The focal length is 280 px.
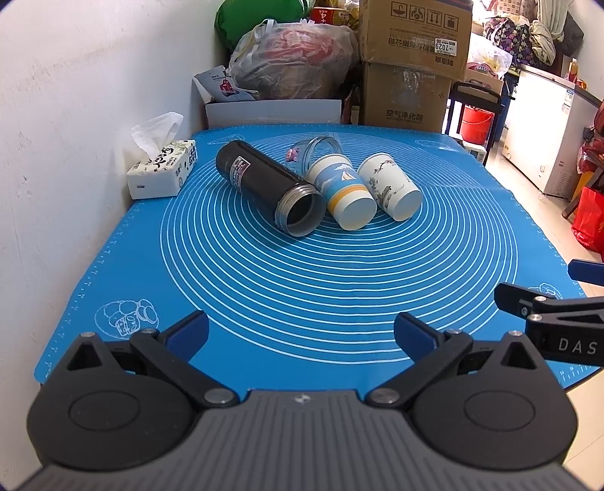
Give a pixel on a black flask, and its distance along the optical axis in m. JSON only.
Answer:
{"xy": [270, 185], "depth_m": 0.310}

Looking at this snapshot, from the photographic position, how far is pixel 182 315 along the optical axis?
241 mm

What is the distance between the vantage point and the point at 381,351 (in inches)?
8.46

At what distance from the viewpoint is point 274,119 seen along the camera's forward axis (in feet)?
2.142

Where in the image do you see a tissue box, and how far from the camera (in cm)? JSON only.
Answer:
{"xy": [162, 174], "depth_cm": 37.4}

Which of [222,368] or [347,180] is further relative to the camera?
[347,180]

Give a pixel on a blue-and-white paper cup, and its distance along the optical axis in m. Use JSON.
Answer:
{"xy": [342, 196], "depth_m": 0.310}

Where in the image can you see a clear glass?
(319, 149)

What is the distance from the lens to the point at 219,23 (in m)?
0.634

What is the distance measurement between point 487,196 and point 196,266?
464 millimetres

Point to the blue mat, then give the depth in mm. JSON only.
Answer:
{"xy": [340, 287], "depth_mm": 269}

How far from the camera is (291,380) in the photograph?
0.650 feet

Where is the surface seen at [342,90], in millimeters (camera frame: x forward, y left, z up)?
(705, -109, 442)

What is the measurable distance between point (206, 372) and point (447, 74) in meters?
0.734

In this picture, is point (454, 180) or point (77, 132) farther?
point (454, 180)

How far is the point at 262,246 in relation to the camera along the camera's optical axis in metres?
0.314

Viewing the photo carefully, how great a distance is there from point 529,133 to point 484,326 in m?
2.132

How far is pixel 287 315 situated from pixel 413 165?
0.389m

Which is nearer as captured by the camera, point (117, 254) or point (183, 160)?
point (117, 254)

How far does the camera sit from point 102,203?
333 mm

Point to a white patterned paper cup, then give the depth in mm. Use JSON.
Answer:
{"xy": [391, 191], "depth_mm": 326}

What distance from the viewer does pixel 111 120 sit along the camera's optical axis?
1.067ft

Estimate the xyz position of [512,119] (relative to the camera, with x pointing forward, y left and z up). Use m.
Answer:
(1.635, -1.684, 1.024)
